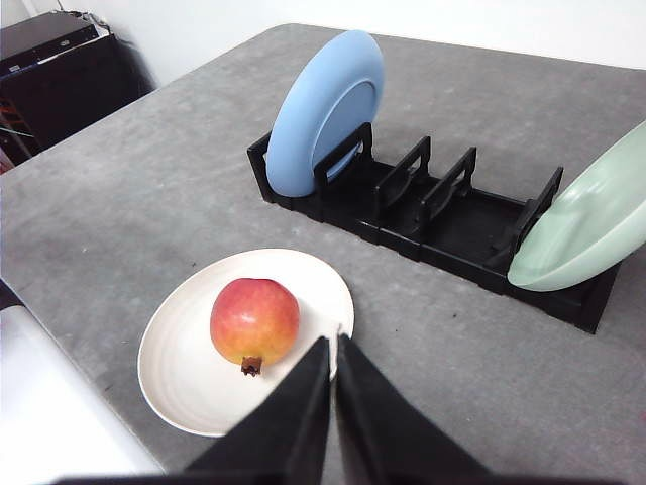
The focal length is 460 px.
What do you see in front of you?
A red pomegranate sits on a cream plate on a grey table, with a black rack behind it holding a blue plate and a pale green dish, and dark gripper fingers at the bottom of the view.
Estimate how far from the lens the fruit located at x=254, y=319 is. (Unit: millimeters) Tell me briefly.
Along the camera's viewing axis, the fruit located at x=254, y=319 is 384 millimetres out.
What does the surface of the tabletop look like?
It is dark grey with a faint mottled look.
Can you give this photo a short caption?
Pomegranate beside a dish rack
